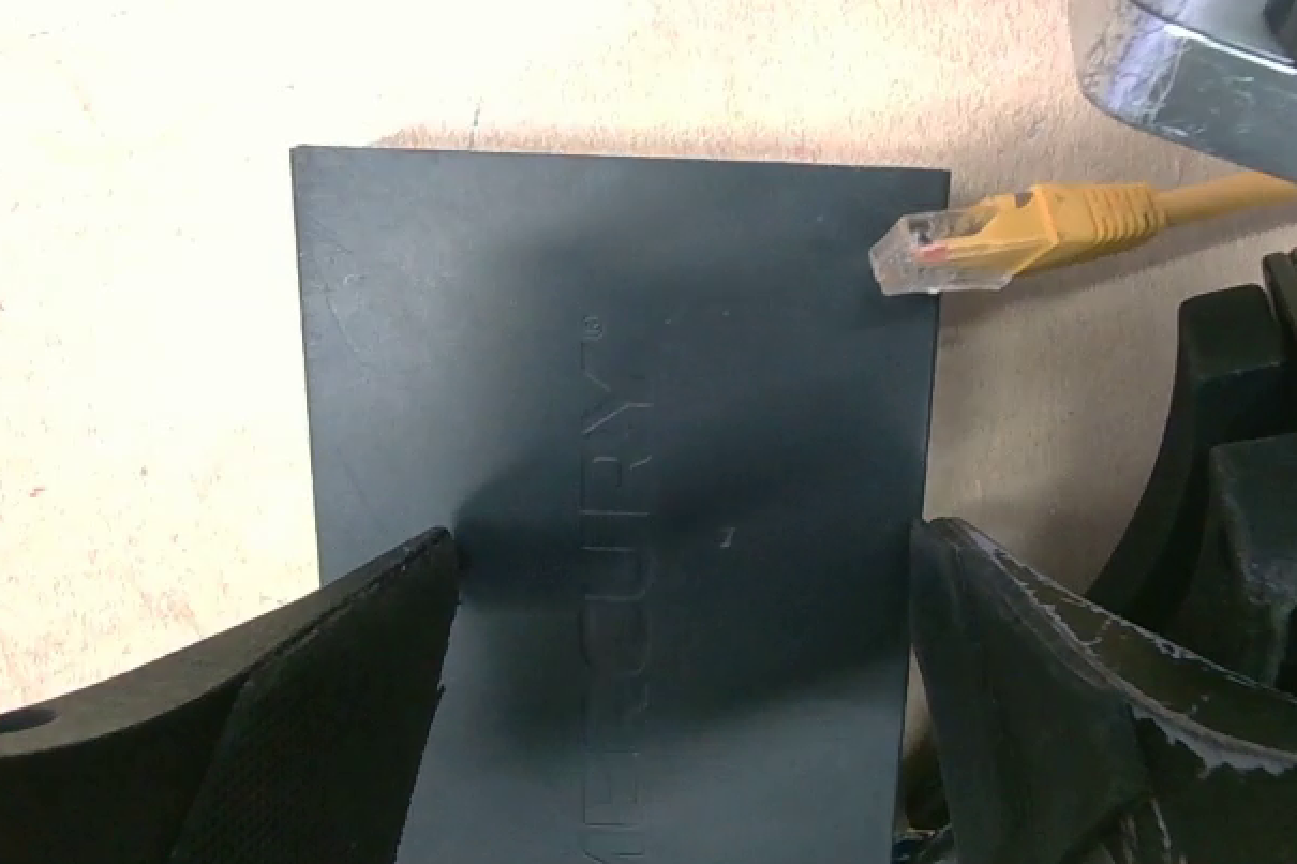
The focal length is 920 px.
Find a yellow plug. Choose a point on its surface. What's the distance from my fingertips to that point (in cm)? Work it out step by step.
Where the fingertips would meet: pixel (695, 536), depth ≈ 14.8 cm
Yellow plug: pixel (948, 249), depth ≈ 12.3 cm
Ahead = object depth − fingertip depth = 12.3 − 14.8 = -2.5 cm
Right of the fingertips ≈ 3.5 cm
Down from the fingertips ≈ -4.2 cm
Straight-line distance = √(ahead² + right² + down²) = √((-2.5)² + 3.5² + (-4.2)²) = 6.0 cm
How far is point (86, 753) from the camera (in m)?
0.061
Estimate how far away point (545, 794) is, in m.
0.154
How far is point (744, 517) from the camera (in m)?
0.144
